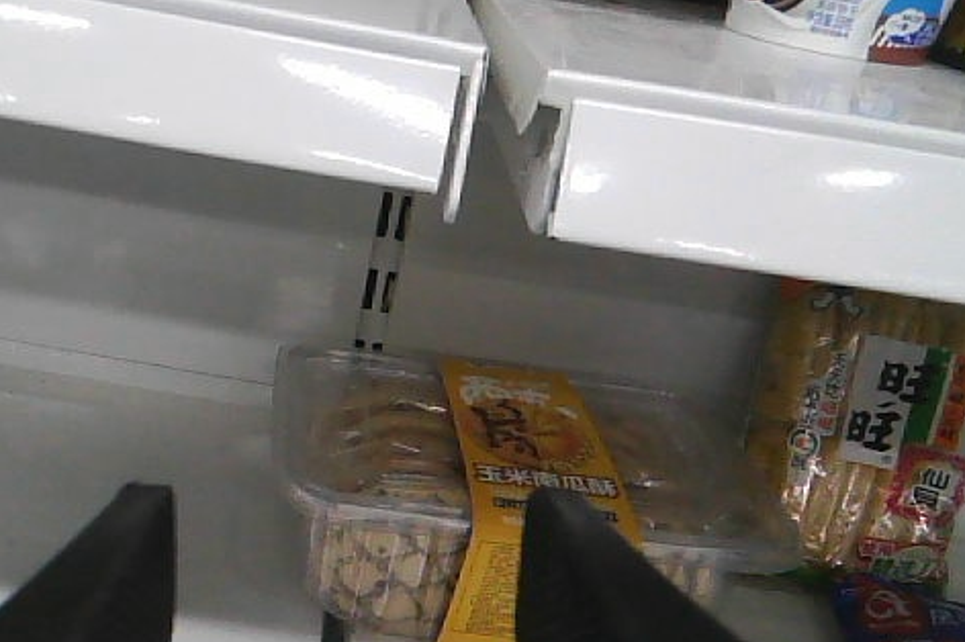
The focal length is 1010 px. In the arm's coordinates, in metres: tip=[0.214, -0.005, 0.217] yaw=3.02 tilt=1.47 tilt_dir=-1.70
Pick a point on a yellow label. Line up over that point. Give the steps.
Yellow label: at (526, 430)
Going straight down, the gripper lands: below the picture
Offset right in the picture ≈ 0.114 m
Offset up in the picture ≈ 0.317 m
Picture right, in the arm's axes = (cos(yaw), sin(yaw)) = (cos(3.02), sin(3.02)) = (-0.993, 0.121)
Picture up, in the arm's axes = (-sin(yaw), cos(yaw)) = (-0.121, -0.993)
Move = offset right × picture right + offset up × picture up = 0.114 × (-0.993, 0.121) + 0.317 × (-0.121, -0.993) = (-0.152, -0.301) m
New position = tip + move = (0.214, -0.005) + (-0.152, -0.301) = (0.062, -0.306) m
Distance to move = √((-0.152)² + (-0.301)²) = 0.337 m
Lined up already (within 0.02 m)? 0.337 ≥ 0.02, so no
